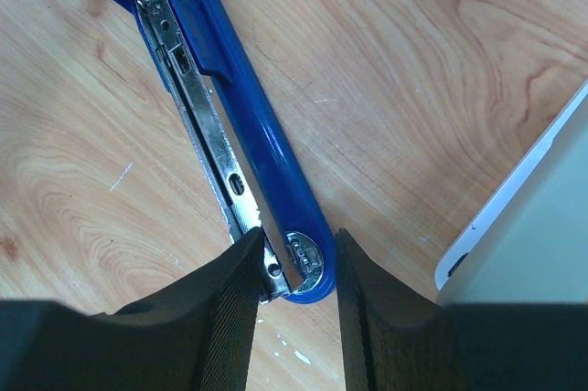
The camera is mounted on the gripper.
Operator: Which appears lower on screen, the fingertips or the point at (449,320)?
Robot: The point at (449,320)
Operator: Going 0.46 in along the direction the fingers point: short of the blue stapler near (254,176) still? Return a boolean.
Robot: True
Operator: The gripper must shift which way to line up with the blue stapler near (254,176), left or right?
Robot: Left
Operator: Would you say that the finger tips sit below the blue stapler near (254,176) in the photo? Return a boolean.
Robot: True
